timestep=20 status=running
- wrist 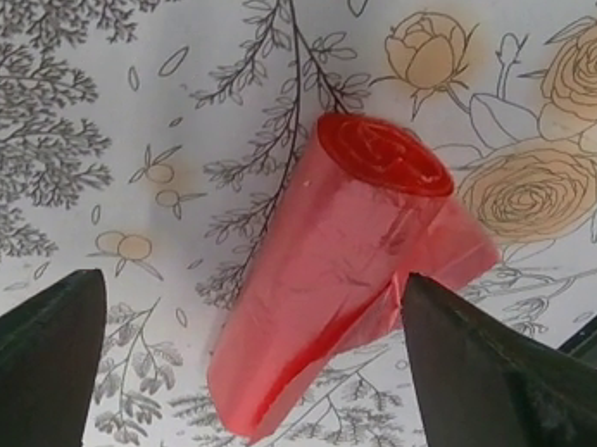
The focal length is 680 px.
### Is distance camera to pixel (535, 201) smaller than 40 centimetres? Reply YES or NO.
YES.

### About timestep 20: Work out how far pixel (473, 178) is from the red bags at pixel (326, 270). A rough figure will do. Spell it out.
Four centimetres.

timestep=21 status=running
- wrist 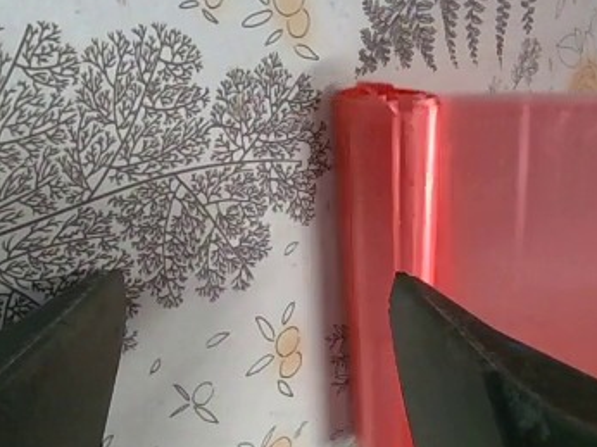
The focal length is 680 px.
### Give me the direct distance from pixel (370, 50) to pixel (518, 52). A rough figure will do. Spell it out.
Nine centimetres.

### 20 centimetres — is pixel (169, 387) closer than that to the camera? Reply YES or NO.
YES.

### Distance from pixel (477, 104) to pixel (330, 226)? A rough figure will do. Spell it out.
Five centimetres.

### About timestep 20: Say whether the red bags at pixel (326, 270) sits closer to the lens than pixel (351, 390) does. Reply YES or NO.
YES.

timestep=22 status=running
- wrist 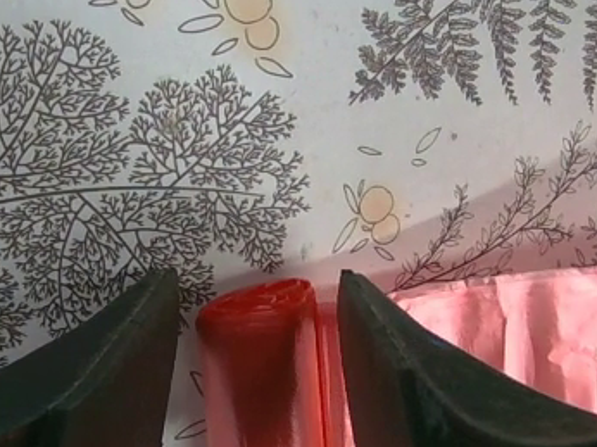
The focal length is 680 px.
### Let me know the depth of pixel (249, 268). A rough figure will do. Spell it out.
Sixteen centimetres.

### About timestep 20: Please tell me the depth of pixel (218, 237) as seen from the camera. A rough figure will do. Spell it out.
Eighteen centimetres.

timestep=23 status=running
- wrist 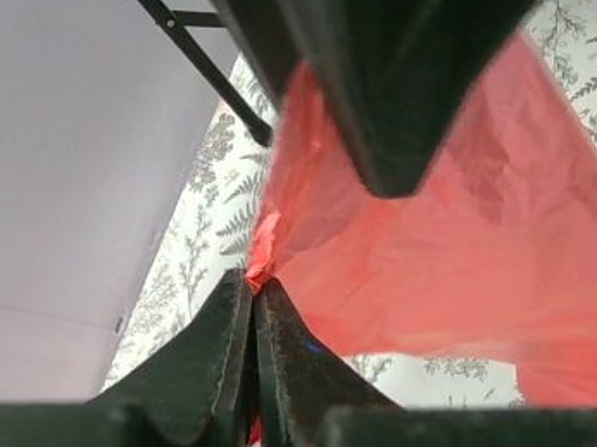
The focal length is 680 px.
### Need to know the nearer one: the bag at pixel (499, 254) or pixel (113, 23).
The bag at pixel (499, 254).

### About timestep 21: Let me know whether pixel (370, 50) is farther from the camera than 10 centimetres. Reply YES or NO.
YES.

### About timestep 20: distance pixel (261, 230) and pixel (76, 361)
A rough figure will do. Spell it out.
Seven centimetres.

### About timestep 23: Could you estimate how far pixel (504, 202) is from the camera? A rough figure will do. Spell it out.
Seventeen centimetres.

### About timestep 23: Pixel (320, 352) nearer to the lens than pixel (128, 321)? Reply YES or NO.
YES.

